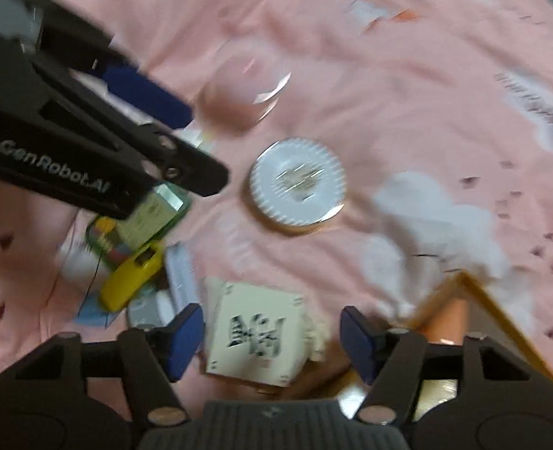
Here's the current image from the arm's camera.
In camera coordinates, the orange box @ [493, 307] has a depth of one hundred eighty-five millimetres.
In camera coordinates, the cream printed box @ [252, 331] has a depth of two hundred thirty-two millimetres.
In camera coordinates, the spot at [530, 399] has a depth of fifty-two millimetres.
In camera coordinates, the spot at [237, 426] has a depth of fifty-one millimetres.
